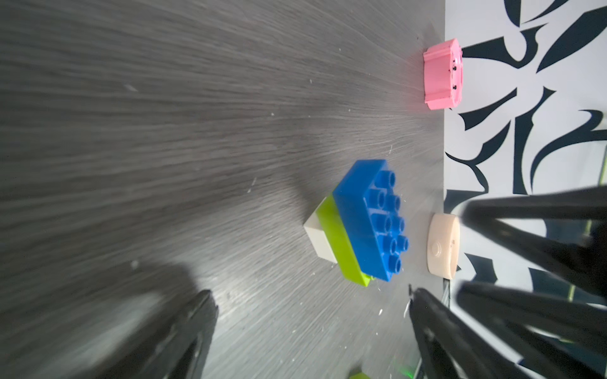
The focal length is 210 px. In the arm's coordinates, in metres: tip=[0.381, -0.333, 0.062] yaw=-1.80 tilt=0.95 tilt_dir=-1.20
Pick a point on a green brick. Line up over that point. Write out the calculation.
Green brick: pixel (346, 266)
Going straight down, the gripper lands at: (255, 276)
Gap right in the image ≈ 0.051 m
Gap up in the image ≈ -0.002 m
Image right, in the arm's axes = (cos(yaw), sin(yaw)) = (cos(-1.80), sin(-1.80)) = (-0.227, -0.974)
Image up, in the arm's axes = (-sin(yaw), cos(yaw)) = (0.974, -0.227)
Move = gap right * image right + gap up * image up = 0.051 * (-0.227, -0.974) + (-0.002) * (0.974, -0.227) = (-0.014, -0.049) m
Target = tip + move = (0.381, -0.333) + (-0.014, -0.049) = (0.367, -0.382) m
Distance to move = sqrt((-0.014)^2 + (-0.049)^2) = 0.051 m
Already lined up (within 0.02 m)? 0.051 >= 0.02, so no
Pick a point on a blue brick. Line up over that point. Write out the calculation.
Blue brick: pixel (367, 201)
Going straight down, the gripper lands at: (255, 276)
Gap right in the image ≈ 0.019 m
Gap up in the image ≈ 0.042 m
Image right, in the arm's axes = (cos(yaw), sin(yaw)) = (cos(-1.80), sin(-1.80)) = (-0.227, -0.974)
Image up, in the arm's axes = (-sin(yaw), cos(yaw)) = (0.974, -0.227)
Move = gap right * image right + gap up * image up = 0.019 * (-0.227, -0.974) + 0.042 * (0.974, -0.227) = (0.037, -0.028) m
Target = tip + move = (0.381, -0.333) + (0.037, -0.028) = (0.418, -0.361) m
Distance to move = sqrt(0.037^2 + (-0.028)^2) = 0.046 m
Already lined up (within 0.02 m)? 0.046 >= 0.02, so no
